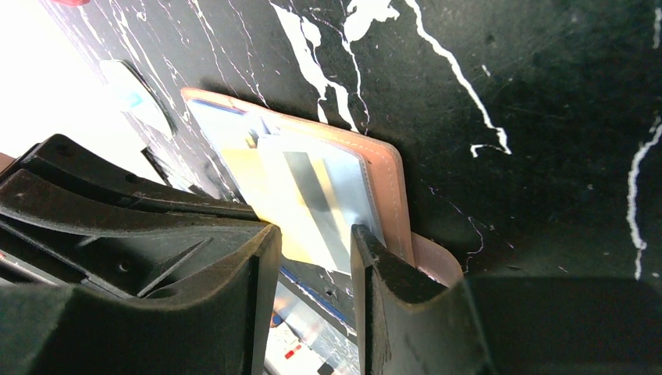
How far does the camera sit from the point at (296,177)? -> Approx. 15 cm
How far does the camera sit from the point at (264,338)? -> Approx. 11 cm
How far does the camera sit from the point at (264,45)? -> Approx. 12 cm
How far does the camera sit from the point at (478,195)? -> Approx. 9 cm
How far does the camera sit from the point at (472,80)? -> Approx. 7 cm
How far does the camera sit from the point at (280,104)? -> Approx. 14 cm
